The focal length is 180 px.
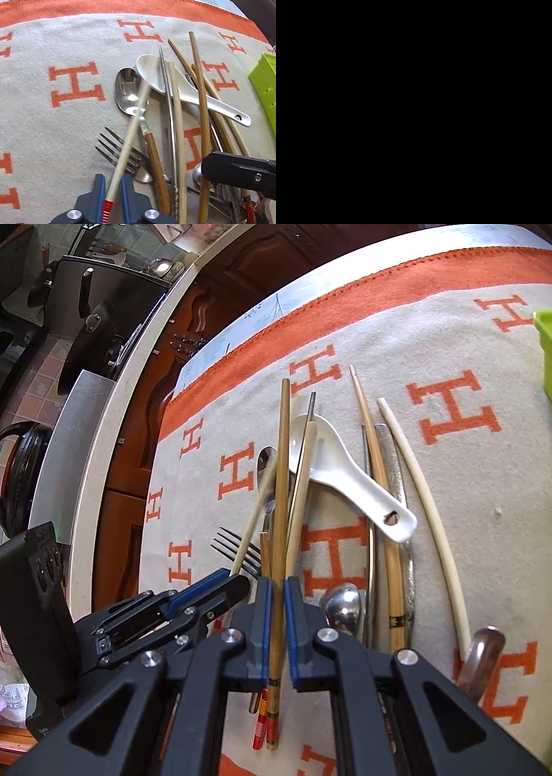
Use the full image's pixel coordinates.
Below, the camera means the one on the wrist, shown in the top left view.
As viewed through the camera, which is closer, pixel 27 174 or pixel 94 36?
pixel 27 174

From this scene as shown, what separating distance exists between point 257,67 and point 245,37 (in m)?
0.14

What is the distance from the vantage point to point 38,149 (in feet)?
0.39

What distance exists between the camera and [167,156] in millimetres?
145

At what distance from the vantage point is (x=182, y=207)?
0.384ft

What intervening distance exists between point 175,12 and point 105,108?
0.676 feet

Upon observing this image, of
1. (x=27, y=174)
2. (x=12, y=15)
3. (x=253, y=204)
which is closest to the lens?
(x=27, y=174)

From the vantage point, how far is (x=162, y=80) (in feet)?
0.55

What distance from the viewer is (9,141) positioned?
11.5 cm

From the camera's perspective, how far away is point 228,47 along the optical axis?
25.5cm

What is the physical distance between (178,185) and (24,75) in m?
0.16

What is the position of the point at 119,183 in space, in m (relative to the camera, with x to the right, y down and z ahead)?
(-0.012, 0.050, 0.120)

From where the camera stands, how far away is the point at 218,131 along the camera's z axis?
16.5 cm

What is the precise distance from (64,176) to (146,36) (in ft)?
0.57

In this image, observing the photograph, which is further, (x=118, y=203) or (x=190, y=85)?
(x=190, y=85)

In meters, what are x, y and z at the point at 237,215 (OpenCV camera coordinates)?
(0.095, 0.090, 0.128)

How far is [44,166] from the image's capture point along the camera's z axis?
4.55 inches
